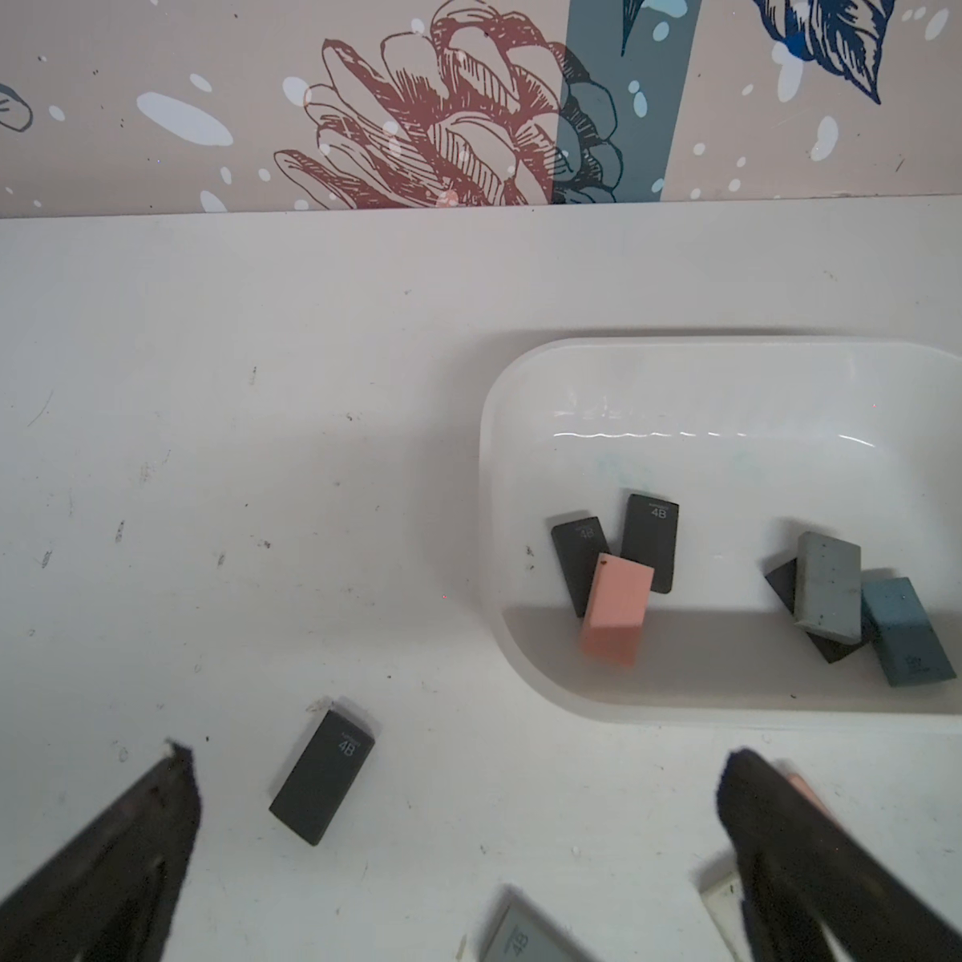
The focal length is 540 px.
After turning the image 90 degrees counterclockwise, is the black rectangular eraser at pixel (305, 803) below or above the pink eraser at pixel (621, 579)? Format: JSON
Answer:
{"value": "below"}
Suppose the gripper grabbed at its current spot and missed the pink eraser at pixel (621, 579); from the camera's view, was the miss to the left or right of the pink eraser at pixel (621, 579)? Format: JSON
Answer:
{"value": "left"}
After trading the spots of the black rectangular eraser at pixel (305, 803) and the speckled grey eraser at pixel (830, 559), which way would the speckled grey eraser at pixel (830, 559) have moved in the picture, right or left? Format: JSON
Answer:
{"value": "left"}
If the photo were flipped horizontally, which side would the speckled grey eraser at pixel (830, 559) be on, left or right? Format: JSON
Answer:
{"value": "left"}
